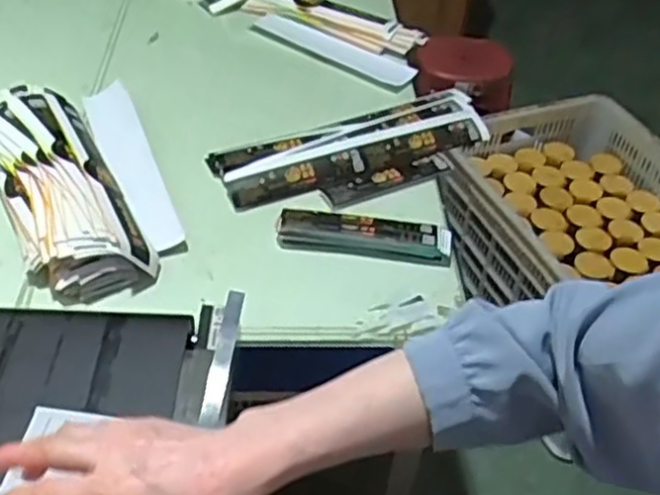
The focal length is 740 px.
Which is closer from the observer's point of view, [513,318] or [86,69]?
[513,318]

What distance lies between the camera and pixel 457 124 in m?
1.03

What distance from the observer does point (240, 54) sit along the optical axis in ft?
3.94

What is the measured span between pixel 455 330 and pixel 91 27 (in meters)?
0.95

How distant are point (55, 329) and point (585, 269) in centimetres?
97.0

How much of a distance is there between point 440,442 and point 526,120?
3.821 feet

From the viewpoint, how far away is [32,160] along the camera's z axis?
32.95 inches

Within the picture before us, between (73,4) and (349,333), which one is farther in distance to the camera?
(73,4)

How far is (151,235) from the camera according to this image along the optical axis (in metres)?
0.86

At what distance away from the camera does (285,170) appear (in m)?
0.92

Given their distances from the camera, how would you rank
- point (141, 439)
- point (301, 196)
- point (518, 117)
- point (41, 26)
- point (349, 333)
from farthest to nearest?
1. point (518, 117)
2. point (41, 26)
3. point (301, 196)
4. point (349, 333)
5. point (141, 439)

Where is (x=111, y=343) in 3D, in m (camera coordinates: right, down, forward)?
(-0.190, 0.083, 0.636)

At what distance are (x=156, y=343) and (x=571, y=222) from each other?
987 millimetres

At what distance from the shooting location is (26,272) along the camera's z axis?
78.8cm

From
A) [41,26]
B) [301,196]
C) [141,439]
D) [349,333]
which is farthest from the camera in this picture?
[41,26]

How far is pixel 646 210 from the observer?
1.44 meters

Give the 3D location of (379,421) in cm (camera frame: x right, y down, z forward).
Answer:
(3.2, 11.2, 47.5)

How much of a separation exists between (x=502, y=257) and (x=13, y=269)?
2.861ft

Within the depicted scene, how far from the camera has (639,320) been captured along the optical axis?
41.7 cm

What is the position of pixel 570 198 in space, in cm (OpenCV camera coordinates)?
(47.3, -9.6, 146.4)

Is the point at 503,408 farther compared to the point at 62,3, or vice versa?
the point at 62,3

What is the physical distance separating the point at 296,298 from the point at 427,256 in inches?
6.30

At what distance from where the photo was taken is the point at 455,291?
815 mm
